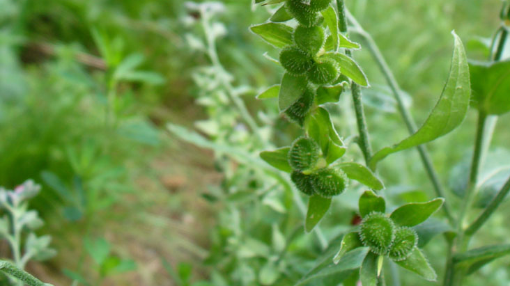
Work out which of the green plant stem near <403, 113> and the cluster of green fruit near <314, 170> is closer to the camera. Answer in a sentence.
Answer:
Of the green plant stem near <403, 113> and the cluster of green fruit near <314, 170>, the shallower in depth is the cluster of green fruit.
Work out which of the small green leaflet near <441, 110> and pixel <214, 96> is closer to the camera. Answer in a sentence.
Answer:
Of the small green leaflet near <441, 110> and pixel <214, 96>, the shallower in depth is the small green leaflet near <441, 110>.
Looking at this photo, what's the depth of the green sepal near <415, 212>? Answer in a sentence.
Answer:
Seen from the camera, the green sepal near <415, 212> lies at a depth of 18.3cm.
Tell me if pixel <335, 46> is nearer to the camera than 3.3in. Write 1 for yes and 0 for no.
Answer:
0
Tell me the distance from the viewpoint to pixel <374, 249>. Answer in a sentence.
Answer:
Pixel <374, 249> appears at a camera distance of 17.3cm.
